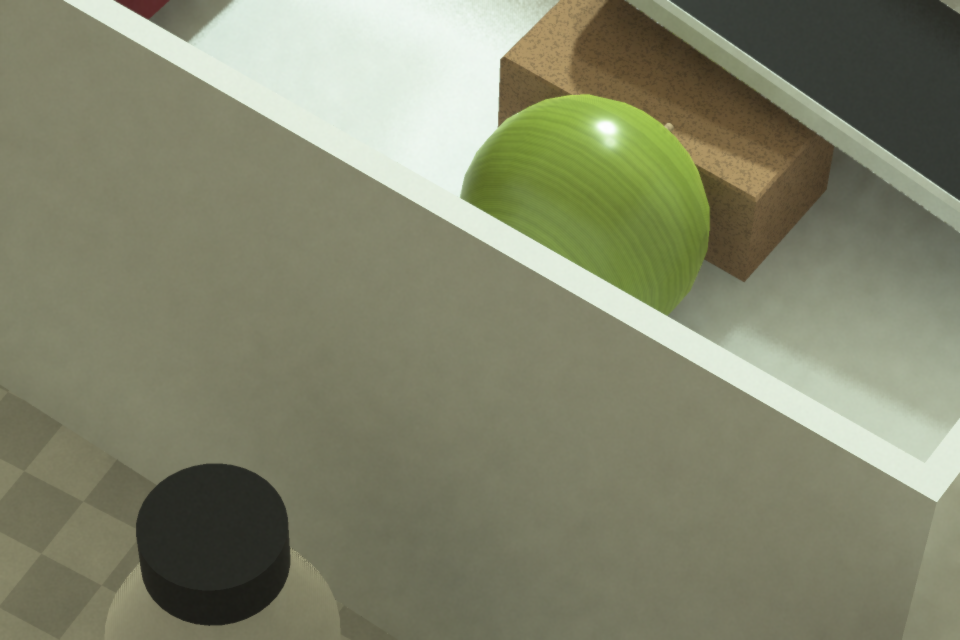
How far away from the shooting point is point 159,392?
0.698 m

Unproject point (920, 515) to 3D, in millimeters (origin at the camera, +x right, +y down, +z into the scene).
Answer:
(81, 36, 536)

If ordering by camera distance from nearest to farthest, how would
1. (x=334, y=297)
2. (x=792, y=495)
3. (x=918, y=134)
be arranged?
(x=792, y=495)
(x=334, y=297)
(x=918, y=134)

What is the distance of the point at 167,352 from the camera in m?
0.681

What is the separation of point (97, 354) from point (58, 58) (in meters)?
0.106

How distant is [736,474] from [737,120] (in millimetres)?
214

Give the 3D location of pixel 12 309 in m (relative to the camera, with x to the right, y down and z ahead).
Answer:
(-0.115, -0.003, 0.718)

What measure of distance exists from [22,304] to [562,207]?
134 mm

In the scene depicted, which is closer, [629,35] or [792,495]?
[792,495]

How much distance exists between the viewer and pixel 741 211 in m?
0.753

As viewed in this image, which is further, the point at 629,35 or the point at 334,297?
the point at 629,35

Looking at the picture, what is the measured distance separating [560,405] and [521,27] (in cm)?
26.0

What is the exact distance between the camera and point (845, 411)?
29.47 inches

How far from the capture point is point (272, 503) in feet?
1.890

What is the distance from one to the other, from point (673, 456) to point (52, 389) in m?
0.217

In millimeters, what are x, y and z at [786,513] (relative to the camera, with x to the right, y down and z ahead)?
(59, 38, 564)

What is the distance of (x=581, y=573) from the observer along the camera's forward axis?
0.630 meters

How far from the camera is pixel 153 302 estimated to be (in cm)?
66.9

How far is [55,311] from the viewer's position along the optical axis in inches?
27.70

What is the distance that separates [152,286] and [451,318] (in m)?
0.100

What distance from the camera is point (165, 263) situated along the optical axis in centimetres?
65.2

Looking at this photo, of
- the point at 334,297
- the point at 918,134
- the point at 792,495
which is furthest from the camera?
the point at 918,134
